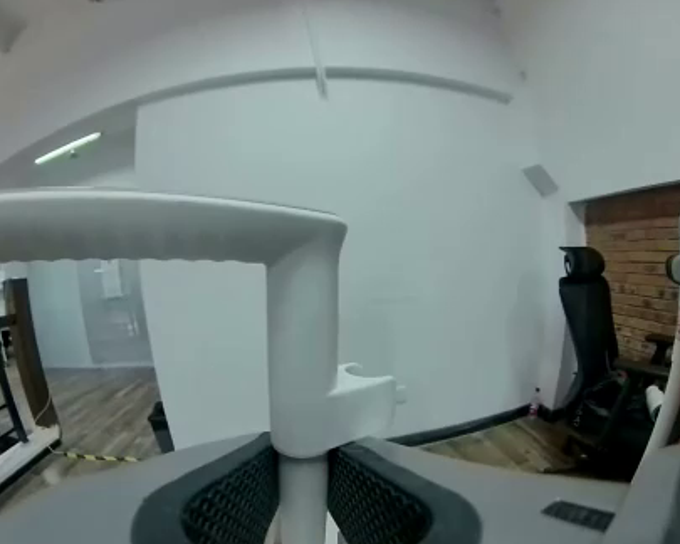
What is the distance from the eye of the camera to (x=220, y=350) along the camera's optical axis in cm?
111.1

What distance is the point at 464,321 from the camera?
4.325 feet

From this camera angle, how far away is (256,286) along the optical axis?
1.153m

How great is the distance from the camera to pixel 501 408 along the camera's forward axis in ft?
4.540

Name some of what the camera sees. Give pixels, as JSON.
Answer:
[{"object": "dustpan handle", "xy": [301, 387]}]

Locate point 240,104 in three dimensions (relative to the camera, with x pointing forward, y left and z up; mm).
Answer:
(1133, 466, 864)

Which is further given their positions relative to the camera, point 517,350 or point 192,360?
point 517,350

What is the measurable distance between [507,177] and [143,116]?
2.047 metres

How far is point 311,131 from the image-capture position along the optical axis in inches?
46.87

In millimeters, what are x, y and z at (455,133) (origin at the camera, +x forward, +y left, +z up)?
(1326, -650, 775)

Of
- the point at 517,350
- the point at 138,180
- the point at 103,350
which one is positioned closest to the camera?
the point at 138,180

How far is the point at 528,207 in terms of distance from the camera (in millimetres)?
1406

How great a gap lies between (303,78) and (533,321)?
189.7 centimetres

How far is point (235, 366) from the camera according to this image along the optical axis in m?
1.123

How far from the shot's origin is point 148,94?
1.004 m

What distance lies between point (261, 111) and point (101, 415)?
258.5 cm

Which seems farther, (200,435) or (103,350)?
(103,350)

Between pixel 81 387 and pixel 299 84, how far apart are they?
3597 mm
